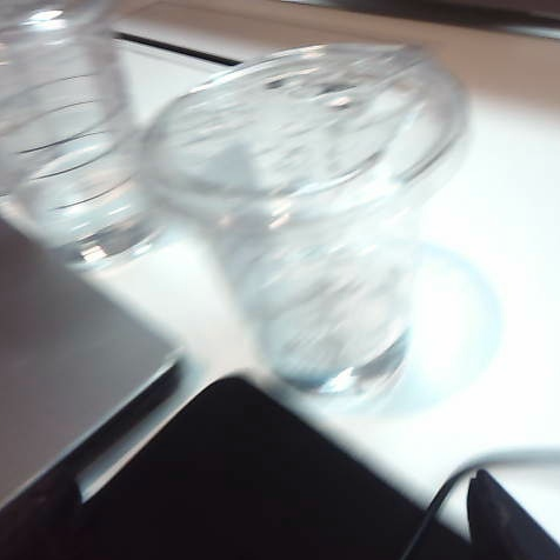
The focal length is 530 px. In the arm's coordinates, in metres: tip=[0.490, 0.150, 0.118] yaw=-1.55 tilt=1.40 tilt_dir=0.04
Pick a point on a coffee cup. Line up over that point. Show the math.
Coffee cup: pixel (313, 225)
Going straight down, the gripper lands: below the image
Error right in the image ≈ 0.005 m
Error up in the image ≈ 0.073 m
Image right, in the arm's axes = (cos(yaw), sin(yaw)) = (cos(-1.55), sin(-1.55)) = (0.021, -1.000)
Image up, in the arm's axes = (-sin(yaw), cos(yaw)) = (1.000, 0.021)
Move = error right * image right + error up * image up = 0.005 * (0.021, -1.000) + 0.073 * (1.000, 0.021) = (0.073, -0.003) m
Target = tip + move = (0.490, 0.150) + (0.073, -0.003) = (0.563, 0.147) m
Distance to move = sqrt(0.073^2 + (-0.003)^2) = 0.073 m
Lined up before the move (within 0.02 m)? 0.073 >= 0.02, so no
